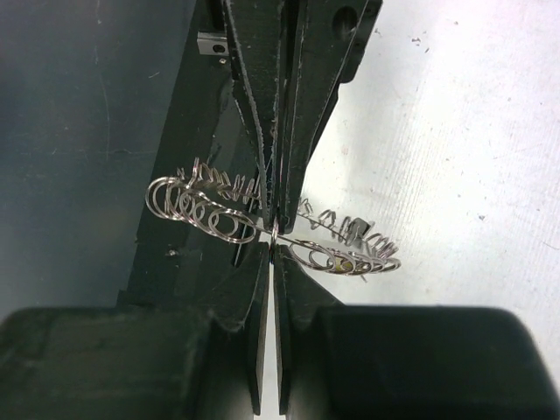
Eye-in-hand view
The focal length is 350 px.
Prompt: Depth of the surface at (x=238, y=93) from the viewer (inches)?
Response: about 6.4 inches

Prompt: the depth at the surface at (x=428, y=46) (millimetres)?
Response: about 366 millimetres

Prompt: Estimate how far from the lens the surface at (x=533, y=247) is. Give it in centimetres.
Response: about 34.1 centimetres

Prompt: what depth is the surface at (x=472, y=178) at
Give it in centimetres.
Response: about 35.5 centimetres

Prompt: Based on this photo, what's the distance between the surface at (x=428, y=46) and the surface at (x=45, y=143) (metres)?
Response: about 0.506 metres

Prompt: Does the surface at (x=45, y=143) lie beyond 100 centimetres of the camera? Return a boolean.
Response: false

